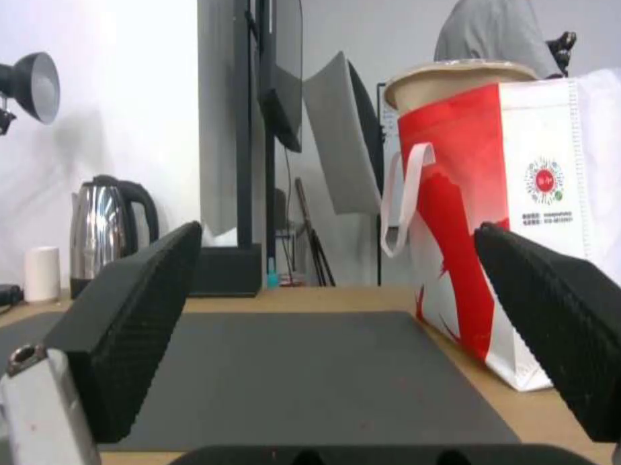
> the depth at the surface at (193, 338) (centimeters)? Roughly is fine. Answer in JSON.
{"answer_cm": 57}
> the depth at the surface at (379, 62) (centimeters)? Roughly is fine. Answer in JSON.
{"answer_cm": 285}
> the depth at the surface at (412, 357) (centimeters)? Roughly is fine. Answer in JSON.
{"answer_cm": 49}
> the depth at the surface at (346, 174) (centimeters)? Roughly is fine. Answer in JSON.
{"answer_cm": 205}
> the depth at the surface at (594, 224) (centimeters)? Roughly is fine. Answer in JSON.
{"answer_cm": 39}
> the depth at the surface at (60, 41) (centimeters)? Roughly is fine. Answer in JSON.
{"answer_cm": 91}
